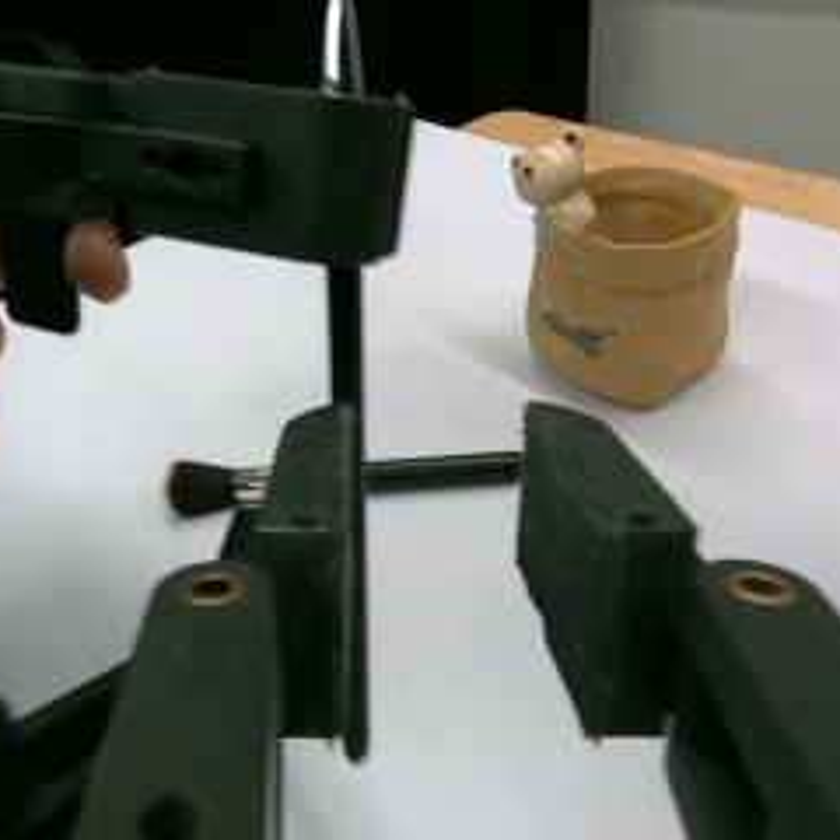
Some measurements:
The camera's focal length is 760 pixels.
Input: Find the true width of the tan bag-shaped holder. Round it.
Output: About 8 centimetres.
Input: Let me know the depth of the black makeup brush. Round it.
Output: About 31 centimetres.
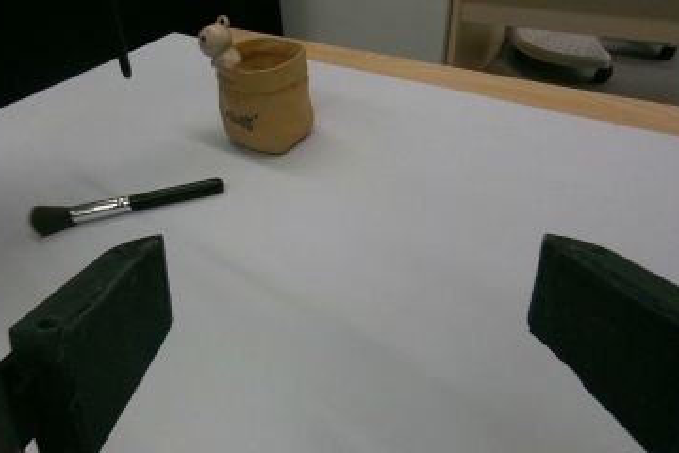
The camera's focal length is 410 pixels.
Input: Let me know the depth of the tan bag-shaped holder. Round it.
Output: About 32 centimetres.
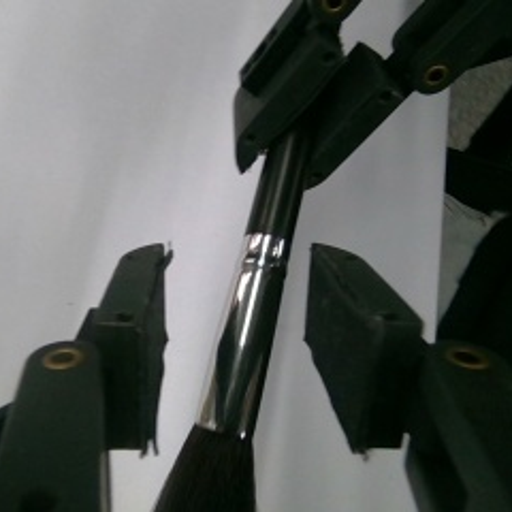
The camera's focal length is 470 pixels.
Input: Let me know the depth of the brush. Round it.
Output: About 8 centimetres.
